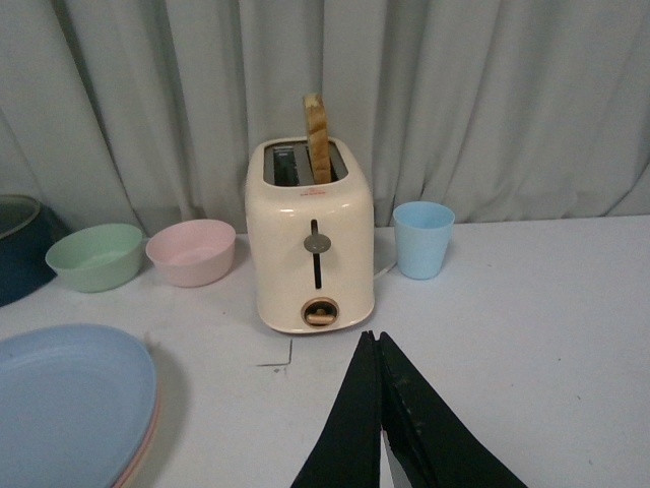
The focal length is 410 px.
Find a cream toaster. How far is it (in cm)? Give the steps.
Pixel: (310, 231)
Opposite edges: (249, 239), (373, 229)
Span in pixels = sqrt((373 - 249)^2 + (239 - 229)^2) = 124 px
Real span ≈ 12.6 cm
Depth = focal length * real span / span in pixels = 410 * 12.6 / 124 = 41.7 cm
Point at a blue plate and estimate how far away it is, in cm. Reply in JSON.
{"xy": [77, 383], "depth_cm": 39.0}
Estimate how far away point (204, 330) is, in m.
0.463
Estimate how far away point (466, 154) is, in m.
0.575
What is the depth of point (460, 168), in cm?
58.8
